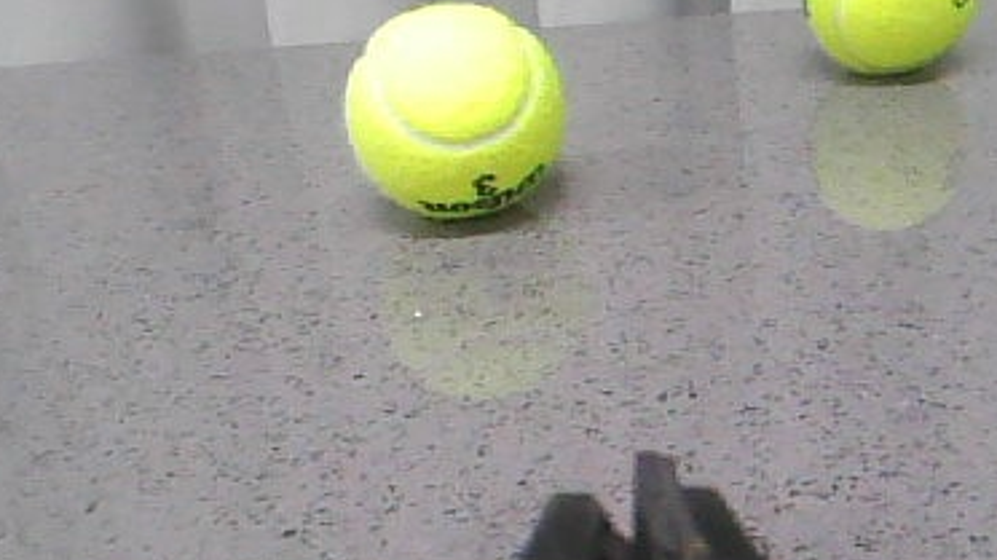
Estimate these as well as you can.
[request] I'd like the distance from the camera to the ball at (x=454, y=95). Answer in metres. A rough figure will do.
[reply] 0.39 m
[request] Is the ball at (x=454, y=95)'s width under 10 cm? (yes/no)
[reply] yes
